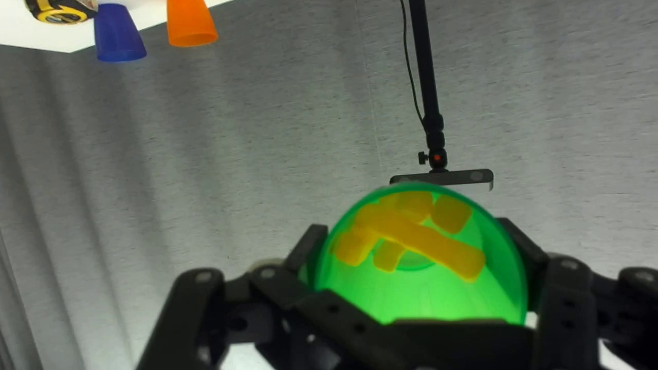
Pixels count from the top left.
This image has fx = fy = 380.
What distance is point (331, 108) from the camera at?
Approx. 1188 millimeters.
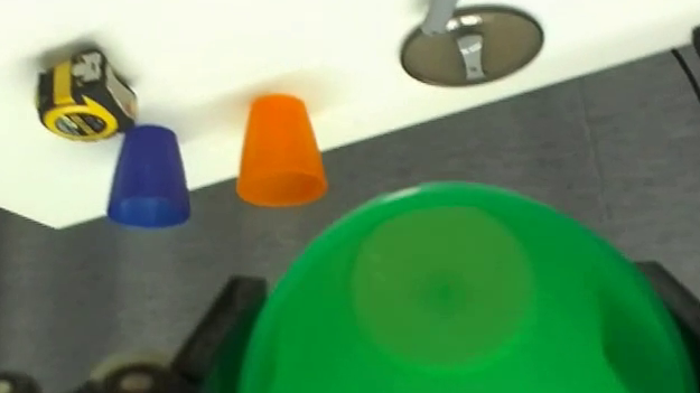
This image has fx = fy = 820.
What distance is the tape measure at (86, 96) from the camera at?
Approx. 609 millimeters.
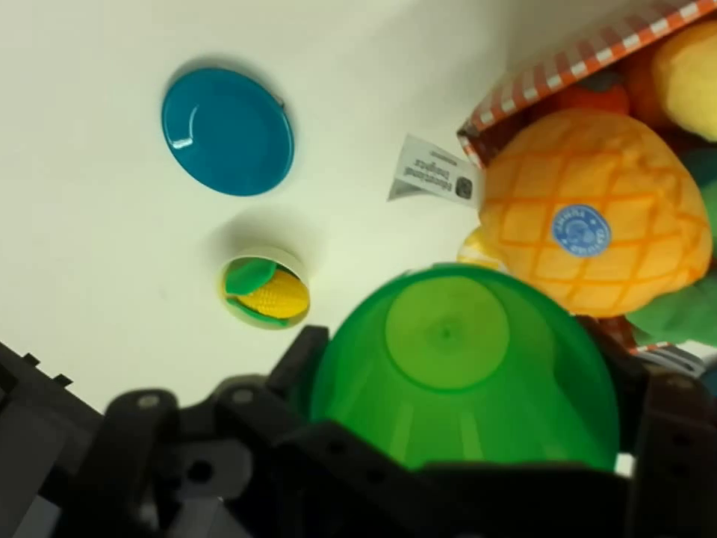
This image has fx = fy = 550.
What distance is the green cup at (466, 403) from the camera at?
Approx. 181 millimeters.
